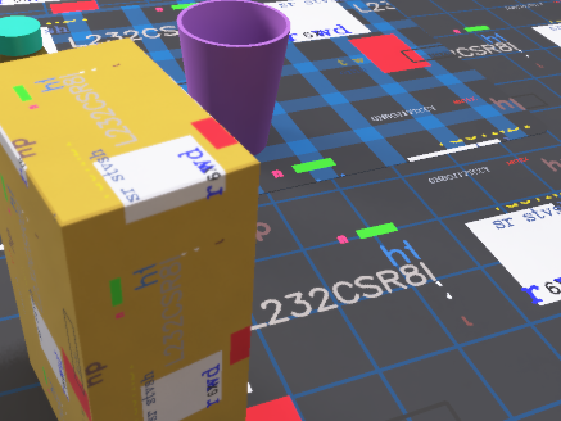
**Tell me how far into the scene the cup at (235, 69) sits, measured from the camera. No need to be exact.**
Roughly 18 inches

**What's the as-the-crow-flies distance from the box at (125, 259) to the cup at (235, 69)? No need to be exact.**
Roughly 10 inches

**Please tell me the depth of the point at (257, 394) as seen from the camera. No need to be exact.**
Roughly 14 inches

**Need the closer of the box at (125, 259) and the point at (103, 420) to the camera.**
The box at (125, 259)

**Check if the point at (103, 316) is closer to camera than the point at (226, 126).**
Yes

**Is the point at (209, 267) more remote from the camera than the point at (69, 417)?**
No

